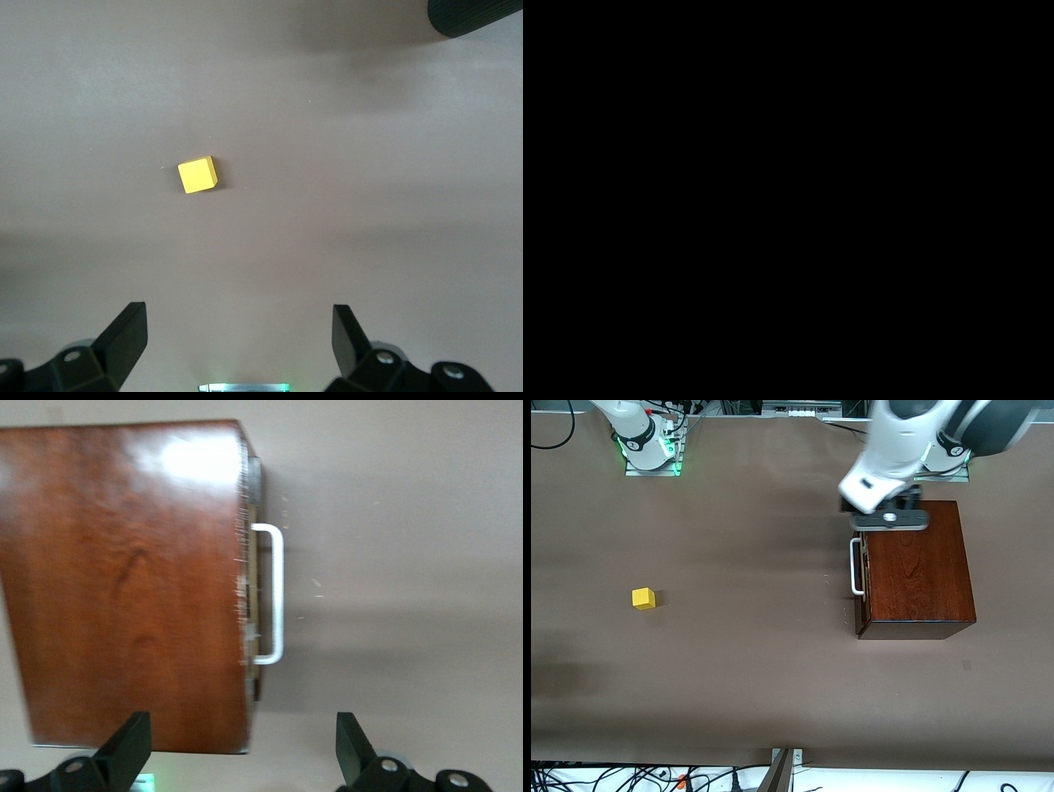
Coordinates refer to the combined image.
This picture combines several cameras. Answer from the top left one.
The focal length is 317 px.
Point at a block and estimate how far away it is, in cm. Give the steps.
Pixel: (198, 175)
Endpoints: (182, 179), (216, 170)
Apparent size = sqrt((216 - 182)^2 + (179 - 170)^2) = 35 px
Physical size ≈ 6.0 cm
Distance from the camera = focal length * physical size / apparent size = 317 * 6.0 / 35 = 54.3 cm
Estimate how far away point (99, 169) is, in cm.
56.8
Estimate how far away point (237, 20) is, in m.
0.505
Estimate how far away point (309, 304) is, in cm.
62.4
